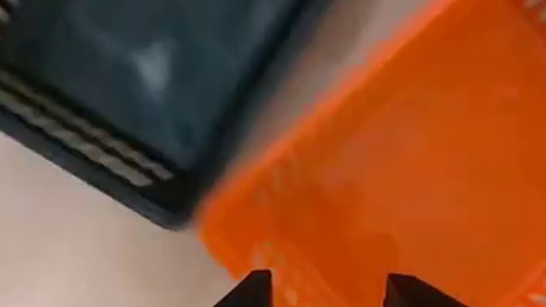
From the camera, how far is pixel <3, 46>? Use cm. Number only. 18.1
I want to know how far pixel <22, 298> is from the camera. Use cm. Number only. 18.5
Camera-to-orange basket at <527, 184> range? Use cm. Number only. 18.8
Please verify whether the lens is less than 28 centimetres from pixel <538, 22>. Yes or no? yes
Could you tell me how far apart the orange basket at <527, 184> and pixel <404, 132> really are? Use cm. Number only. 5.1
